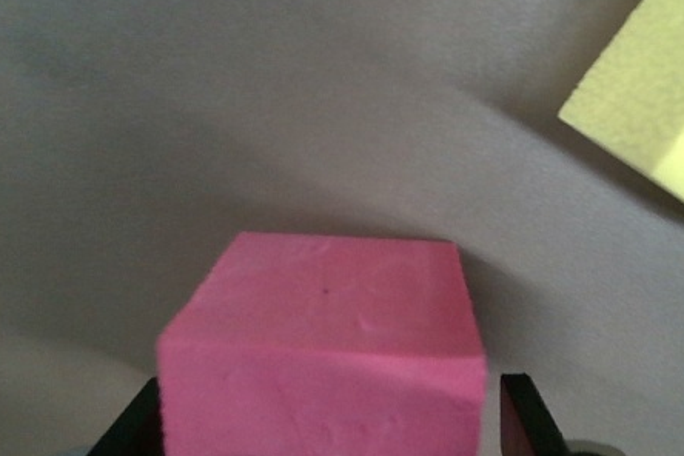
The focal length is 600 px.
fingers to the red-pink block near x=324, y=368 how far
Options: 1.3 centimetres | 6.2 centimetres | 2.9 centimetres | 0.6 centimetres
6.2 centimetres
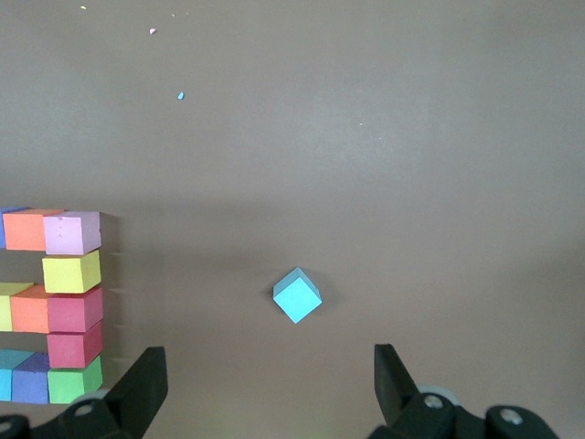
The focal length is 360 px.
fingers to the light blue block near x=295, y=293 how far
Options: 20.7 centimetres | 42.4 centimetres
42.4 centimetres
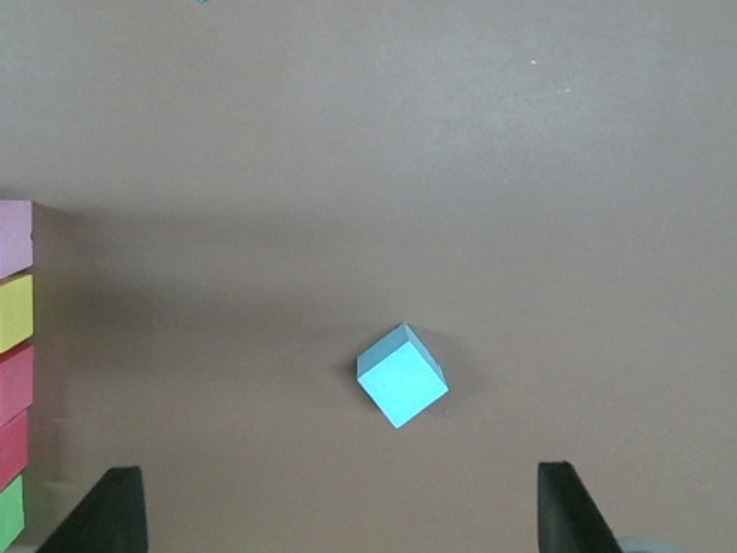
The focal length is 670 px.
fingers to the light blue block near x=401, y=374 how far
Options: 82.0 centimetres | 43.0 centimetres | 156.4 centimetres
43.0 centimetres
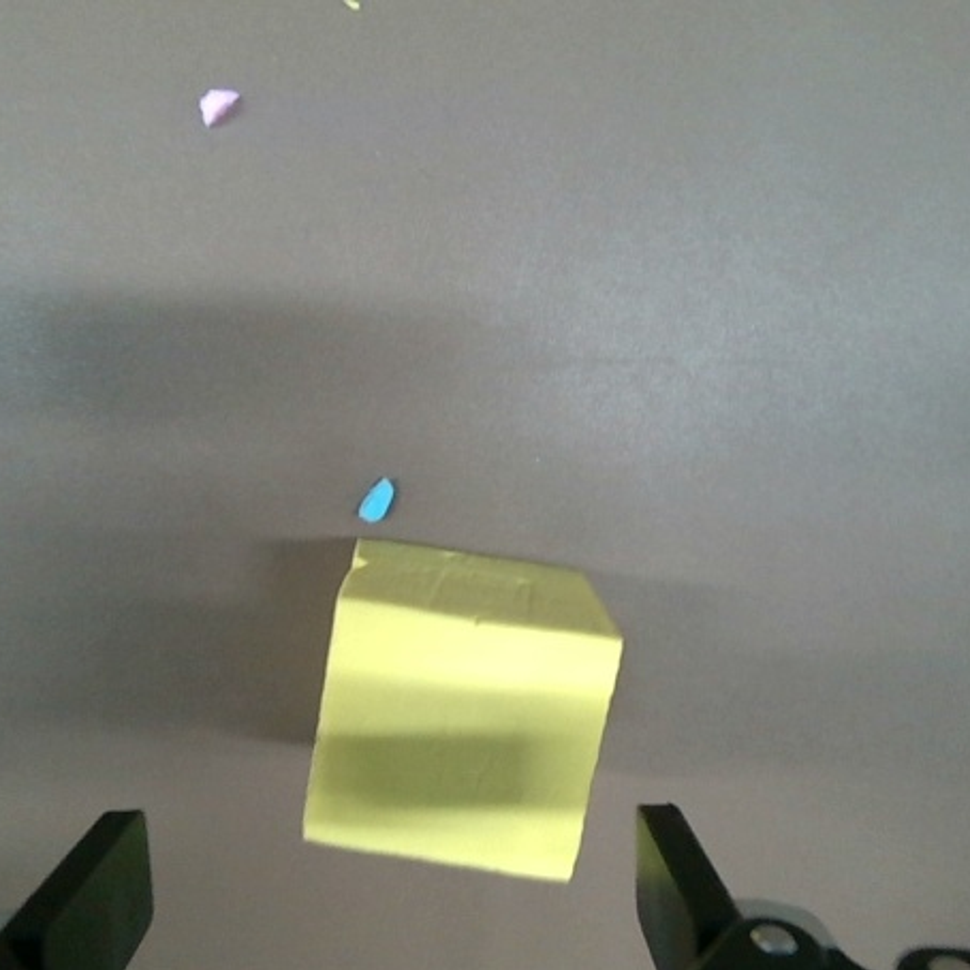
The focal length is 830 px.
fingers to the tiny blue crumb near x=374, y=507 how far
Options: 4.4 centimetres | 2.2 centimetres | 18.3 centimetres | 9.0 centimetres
9.0 centimetres
